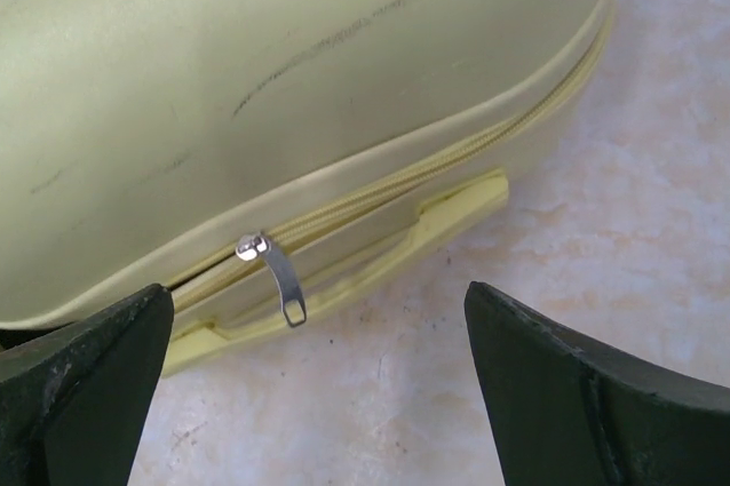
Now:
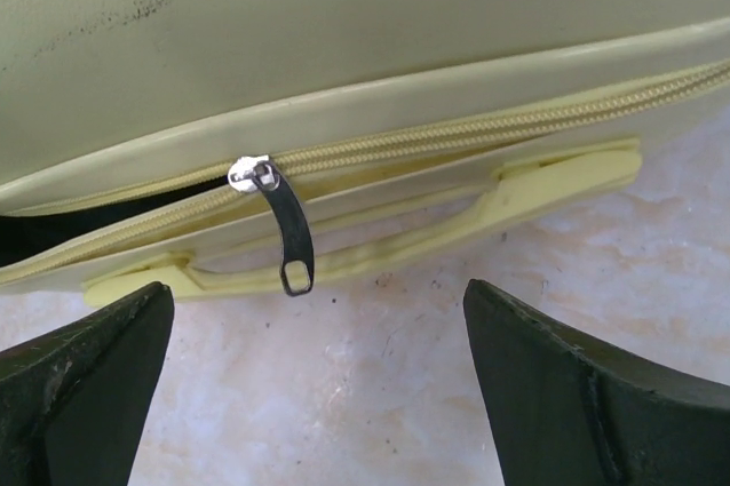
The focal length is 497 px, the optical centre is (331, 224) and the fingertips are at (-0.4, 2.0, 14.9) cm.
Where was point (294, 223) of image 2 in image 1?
[285, 273]
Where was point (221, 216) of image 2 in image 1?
[232, 280]
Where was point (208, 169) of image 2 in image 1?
[220, 252]
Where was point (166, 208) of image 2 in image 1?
[197, 280]
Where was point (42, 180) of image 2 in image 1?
[109, 284]
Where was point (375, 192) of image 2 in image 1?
[338, 240]
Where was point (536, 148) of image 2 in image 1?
[433, 188]
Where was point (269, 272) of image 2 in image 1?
[275, 317]
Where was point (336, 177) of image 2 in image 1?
[308, 235]
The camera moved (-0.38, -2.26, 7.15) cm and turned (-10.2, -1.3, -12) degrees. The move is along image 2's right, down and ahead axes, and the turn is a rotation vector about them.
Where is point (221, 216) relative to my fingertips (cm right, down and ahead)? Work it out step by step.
In image 1: (232, 280)
Lens distortion: small
With the camera's turn undone = (232, 280) rotated by (10.2, 1.3, 12) degrees = (243, 171)
Disparity in y = 171 - 216 = -45 px
Pixels from centre = 171 - 224 = -53 px
Depth = (focal length * move down - pixels from centre * move ahead) / disparity = (497 * (-2.26) - (-53) * 7.15) / (-45) = (-1123.22 - (-378.95)) / (-45) = -744.27 / (-45) = 16.5 cm
Right of the camera = (x - centre x) * depth / focal length = (221 - 331) * 16.5 / 497 = -3.7 cm
Down from the camera = (y - centre y) * depth / focal length = (216 - 224) * 16.5 / 497 = -0.3 cm
From the fingertips = (right, down, depth) - fingertips = (-3.7, -0.3, 16.5) - (-0.4, 2.0, 14.9) = (-3.3, -2.3, 1.6) cm
Between the fingers? no
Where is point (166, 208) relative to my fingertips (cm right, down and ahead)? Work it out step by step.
In image 1: (197, 280)
Lens distortion: small
With the camera's turn undone = (197, 280) rotated by (10.2, 1.3, 12) degrees = (209, 164)
Disparity in y = 164 - 208 = -44 px
Pixels from centre = 164 - 224 = -60 px
Depth = (focal length * move down - pixels from centre * move ahead) / disparity = (497 * (-2.26) - (-60) * 7.15) / (-44) = (-1123.22 - (-429)) / (-44) = -694.22 / (-44) = 15.8 cm
Right of the camera = (x - centre x) * depth / focal length = (166 - 331) * 15.8 / 497 = -5.2 cm
Down from the camera = (y - centre y) * depth / focal length = (208 - 224) * 15.8 / 497 = -0.5 cm
From the fingertips = (right, down, depth) - fingertips = (-5.2, -0.5, 15.8) - (-0.4, 2.0, 14.9) = (-4.8, -2.5, 0.9) cm
Between the fingers? no
